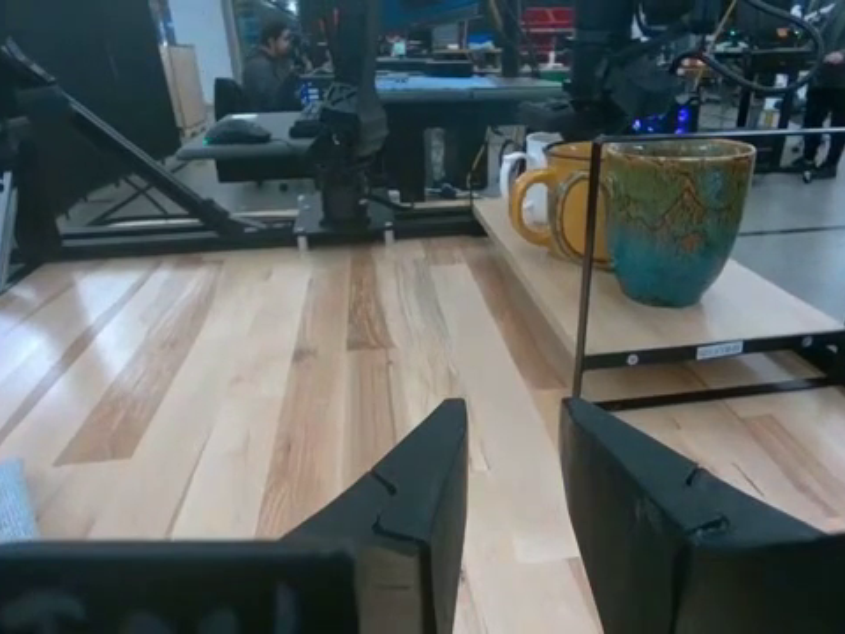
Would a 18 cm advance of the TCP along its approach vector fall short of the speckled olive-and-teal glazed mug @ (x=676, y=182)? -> yes
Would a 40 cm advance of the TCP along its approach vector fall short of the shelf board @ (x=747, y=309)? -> no
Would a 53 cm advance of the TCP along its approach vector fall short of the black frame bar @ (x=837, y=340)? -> no
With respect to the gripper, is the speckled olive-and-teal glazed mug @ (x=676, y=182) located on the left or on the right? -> From what I can see, right.
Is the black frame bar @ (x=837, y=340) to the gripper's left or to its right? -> Confirmed: right.
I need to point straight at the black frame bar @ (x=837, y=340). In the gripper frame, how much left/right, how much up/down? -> Shift 26.0 cm right and 10.1 cm down.
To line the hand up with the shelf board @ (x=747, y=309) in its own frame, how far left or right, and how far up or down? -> Go 21.0 cm right and 8.9 cm down.
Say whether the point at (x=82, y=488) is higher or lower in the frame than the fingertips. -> In the frame, the point at (x=82, y=488) appears lower than the fingertips.
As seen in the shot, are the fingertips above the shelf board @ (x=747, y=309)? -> No.
